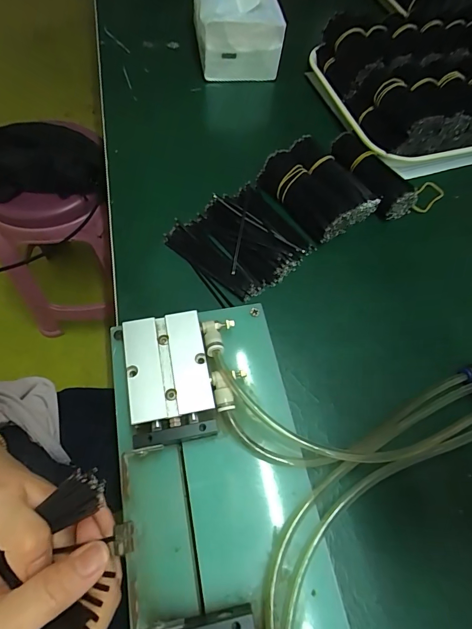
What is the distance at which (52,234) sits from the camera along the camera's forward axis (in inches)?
28.93

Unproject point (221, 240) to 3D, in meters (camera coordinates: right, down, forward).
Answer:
(-0.013, -0.070, 0.340)

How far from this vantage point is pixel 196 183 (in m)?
0.706

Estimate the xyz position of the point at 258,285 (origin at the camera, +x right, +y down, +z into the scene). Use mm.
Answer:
(20, -26, 321)

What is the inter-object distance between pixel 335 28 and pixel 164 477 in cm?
51.9

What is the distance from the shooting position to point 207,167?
0.665 m

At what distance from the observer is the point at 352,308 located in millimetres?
327

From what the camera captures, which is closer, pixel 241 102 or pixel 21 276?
pixel 241 102

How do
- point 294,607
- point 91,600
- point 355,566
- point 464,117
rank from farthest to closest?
point 464,117
point 355,566
point 294,607
point 91,600

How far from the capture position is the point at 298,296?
1.072ft

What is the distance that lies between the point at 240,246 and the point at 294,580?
0.250 meters

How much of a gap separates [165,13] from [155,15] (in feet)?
0.060

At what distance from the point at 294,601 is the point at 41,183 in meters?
0.778

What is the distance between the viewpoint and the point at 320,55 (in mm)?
471

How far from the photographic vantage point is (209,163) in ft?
2.147

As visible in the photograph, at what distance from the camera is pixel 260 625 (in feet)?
0.668

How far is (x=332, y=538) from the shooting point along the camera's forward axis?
238mm

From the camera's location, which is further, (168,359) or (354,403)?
(354,403)

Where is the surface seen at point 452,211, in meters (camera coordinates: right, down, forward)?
(0.241, -0.115, 0.407)

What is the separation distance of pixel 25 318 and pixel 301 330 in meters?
0.949

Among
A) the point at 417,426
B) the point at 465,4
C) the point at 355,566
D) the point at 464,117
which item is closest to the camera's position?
the point at 355,566

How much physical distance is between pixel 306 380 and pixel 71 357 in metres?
0.923

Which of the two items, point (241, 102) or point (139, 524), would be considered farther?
point (241, 102)
